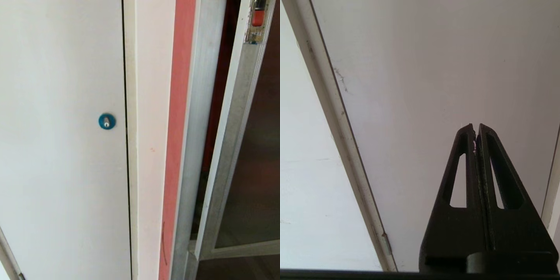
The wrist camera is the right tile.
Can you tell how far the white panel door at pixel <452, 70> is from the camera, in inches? About 21.2in.
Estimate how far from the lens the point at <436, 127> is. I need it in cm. Looks like 61.2cm.
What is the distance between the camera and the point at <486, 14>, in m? It's roughly 0.476m from the lens.
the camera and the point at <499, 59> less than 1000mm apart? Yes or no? yes
